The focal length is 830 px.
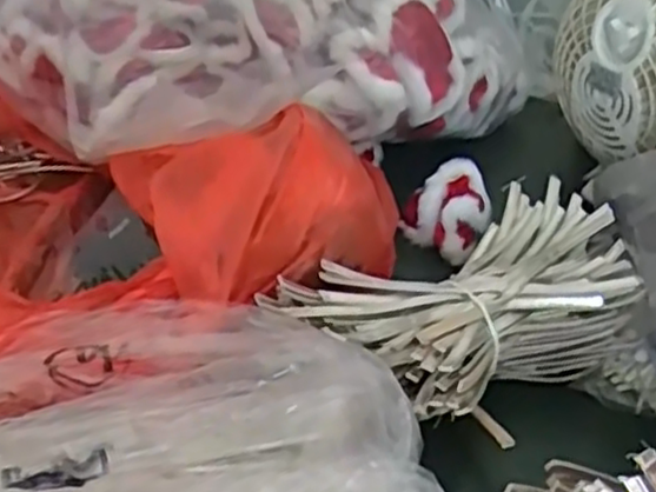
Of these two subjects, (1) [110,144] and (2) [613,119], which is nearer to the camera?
(1) [110,144]

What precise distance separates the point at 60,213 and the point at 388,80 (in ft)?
0.90

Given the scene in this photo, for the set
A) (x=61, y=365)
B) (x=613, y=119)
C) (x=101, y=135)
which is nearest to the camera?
(x=61, y=365)

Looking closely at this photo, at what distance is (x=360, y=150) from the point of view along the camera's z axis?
731 millimetres

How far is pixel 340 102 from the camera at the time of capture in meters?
0.65

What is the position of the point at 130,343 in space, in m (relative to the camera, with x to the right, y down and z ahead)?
(-0.111, 0.055, 0.473)

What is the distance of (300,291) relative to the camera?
523mm

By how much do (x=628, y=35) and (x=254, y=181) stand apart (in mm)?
318

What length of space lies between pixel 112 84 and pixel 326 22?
7.17 inches

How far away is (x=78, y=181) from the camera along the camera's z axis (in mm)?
677

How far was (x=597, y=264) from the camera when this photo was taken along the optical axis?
0.56 meters

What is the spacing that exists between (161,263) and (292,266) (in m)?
0.08

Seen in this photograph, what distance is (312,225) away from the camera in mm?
531

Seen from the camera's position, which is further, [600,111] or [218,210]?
[600,111]

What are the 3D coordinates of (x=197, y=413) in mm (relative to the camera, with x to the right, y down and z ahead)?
(-62, 79, 396)

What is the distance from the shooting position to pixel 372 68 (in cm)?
66.4

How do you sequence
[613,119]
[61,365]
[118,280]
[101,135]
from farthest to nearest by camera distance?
1. [613,119]
2. [101,135]
3. [118,280]
4. [61,365]

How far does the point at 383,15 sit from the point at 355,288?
0.860 feet

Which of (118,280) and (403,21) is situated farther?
(403,21)

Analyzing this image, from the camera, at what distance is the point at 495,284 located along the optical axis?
0.53 metres

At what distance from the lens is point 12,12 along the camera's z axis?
28.81 inches

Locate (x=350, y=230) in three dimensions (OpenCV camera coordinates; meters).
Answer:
(0.015, -0.011, 0.558)

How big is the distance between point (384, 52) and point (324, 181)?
0.18m
